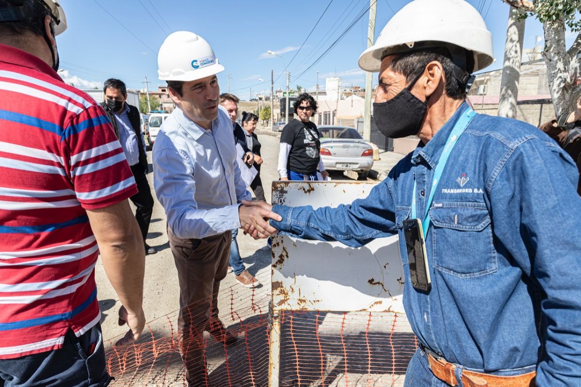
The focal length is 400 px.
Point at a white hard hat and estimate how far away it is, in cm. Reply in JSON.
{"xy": [186, 58], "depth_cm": 152.6}
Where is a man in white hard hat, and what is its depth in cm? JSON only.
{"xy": [199, 191], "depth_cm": 159.3}
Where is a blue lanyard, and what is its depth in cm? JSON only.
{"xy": [441, 164], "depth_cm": 95.2}
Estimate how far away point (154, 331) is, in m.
2.155
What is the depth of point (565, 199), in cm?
75.5
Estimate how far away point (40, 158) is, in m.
0.830
